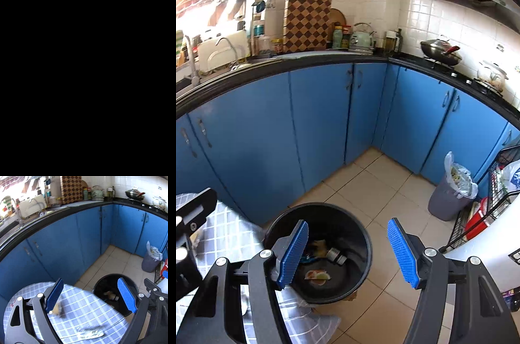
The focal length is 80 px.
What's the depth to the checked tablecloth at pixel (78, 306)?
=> ~226 mm.
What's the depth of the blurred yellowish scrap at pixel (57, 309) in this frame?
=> ~201 mm.
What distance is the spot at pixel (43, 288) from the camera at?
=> ~281 mm.
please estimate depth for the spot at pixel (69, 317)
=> ~201 mm.
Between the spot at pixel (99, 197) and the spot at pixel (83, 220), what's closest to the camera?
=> The spot at pixel (83, 220).
